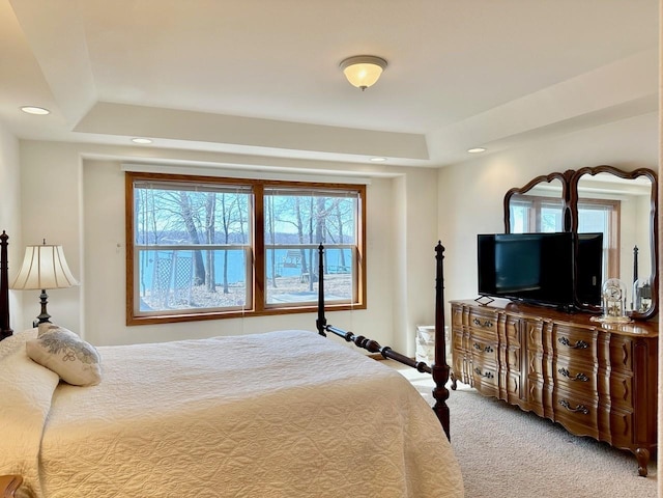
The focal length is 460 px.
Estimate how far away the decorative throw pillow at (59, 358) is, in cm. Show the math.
Edge pixels: (32, 338), (98, 383)
Physical span ≈ 37.6 cm
Span in pixels = √((98 - 32)² + (383 - 338)²) = 80 px
Distance = focal length × physical span / span in pixels = 460 × 37.6 / 80 = 216.2 cm
